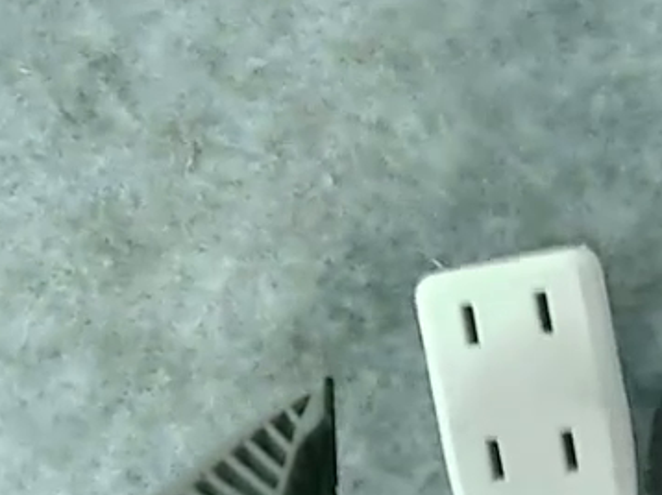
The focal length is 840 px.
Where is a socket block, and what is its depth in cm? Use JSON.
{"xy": [518, 372], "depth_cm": 13.3}
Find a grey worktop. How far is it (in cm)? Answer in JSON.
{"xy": [78, 95], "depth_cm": 16.2}
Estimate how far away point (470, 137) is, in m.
0.146
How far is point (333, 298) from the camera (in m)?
0.147
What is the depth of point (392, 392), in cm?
14.3
